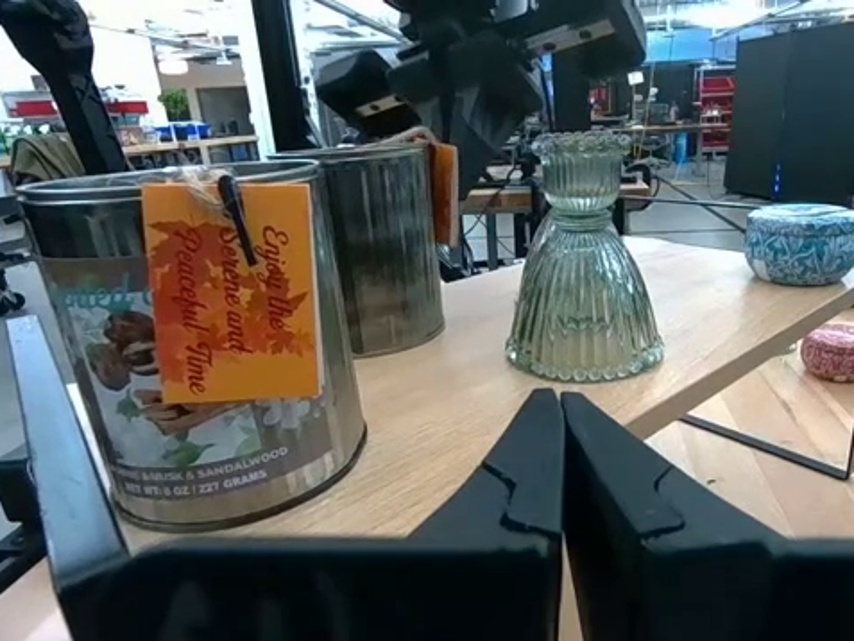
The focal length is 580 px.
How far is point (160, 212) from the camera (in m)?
0.122
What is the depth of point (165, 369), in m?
0.131
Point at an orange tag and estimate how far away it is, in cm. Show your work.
Location: (233, 310)
Endpoints: (228, 220), (238, 400)
Size in pixels = sqrt((238 - 228)^2 + (400 - 220)^2) = 180 px
Physical size: about 4.1 cm
Distance = focal length * physical size / size in pixels = 580 * 4.1 / 180 = 13.2 cm
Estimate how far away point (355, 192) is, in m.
0.251
